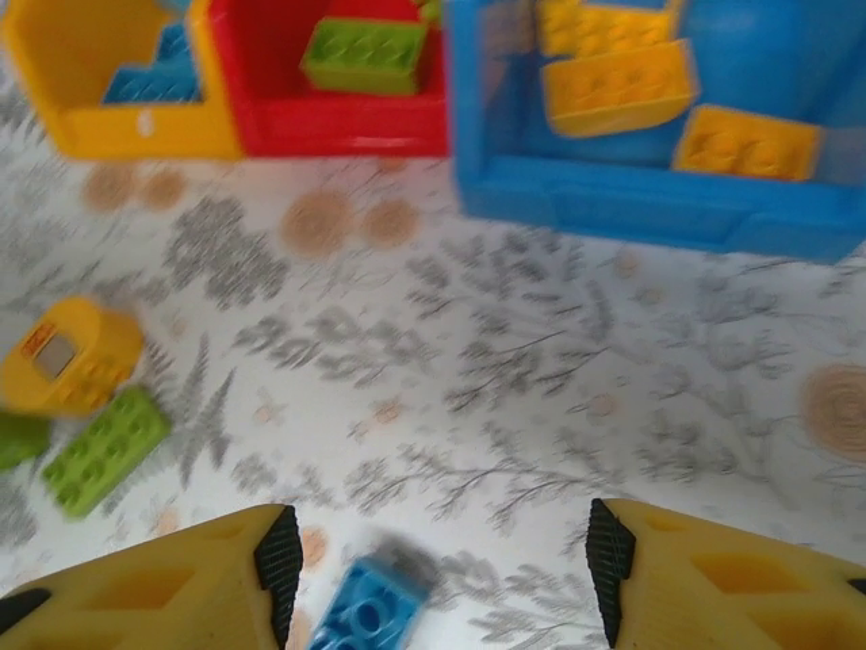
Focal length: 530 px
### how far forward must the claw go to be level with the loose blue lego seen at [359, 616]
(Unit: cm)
roughly 6.8 centimetres

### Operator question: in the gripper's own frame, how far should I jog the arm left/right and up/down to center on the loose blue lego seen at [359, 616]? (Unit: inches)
left by 1.2 inches / down by 4.7 inches

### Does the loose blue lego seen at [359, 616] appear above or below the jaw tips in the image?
below

